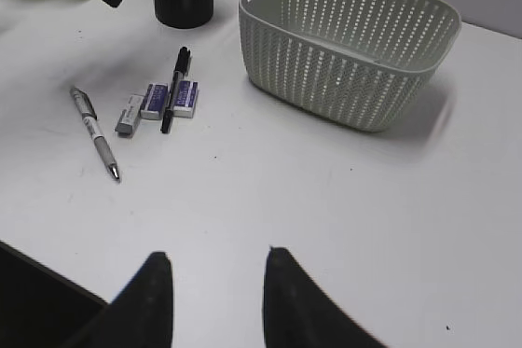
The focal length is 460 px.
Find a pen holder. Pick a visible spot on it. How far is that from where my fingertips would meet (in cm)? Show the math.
Where the fingertips would meet: at (221, 287), depth ≈ 12.1 cm
Pen holder: at (185, 5), depth ≈ 55.9 cm
Ahead = object depth − fingertip depth = 55.9 − 12.1 = 43.8 cm
Right of the fingertips ≈ -4.9 cm
Down from the fingertips ≈ -25.2 cm
Distance = √(ahead² + right² + down²) = √(43.8² + (-4.9)² + (-25.2)²) = 50.8 cm
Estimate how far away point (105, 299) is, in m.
0.354
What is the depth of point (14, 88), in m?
0.500
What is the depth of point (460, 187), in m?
0.435
